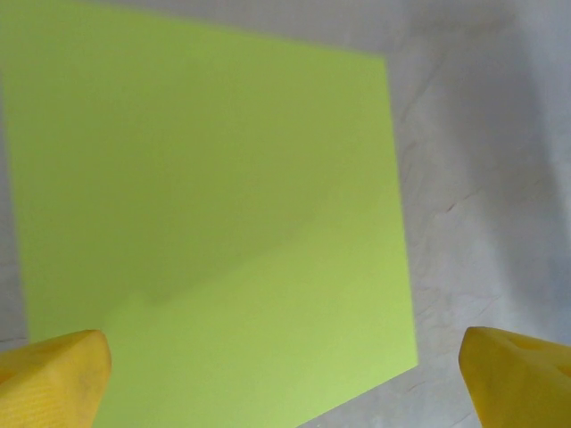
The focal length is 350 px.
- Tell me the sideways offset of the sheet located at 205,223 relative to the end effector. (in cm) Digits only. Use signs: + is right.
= -3
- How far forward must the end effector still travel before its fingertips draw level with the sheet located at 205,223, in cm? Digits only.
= 6
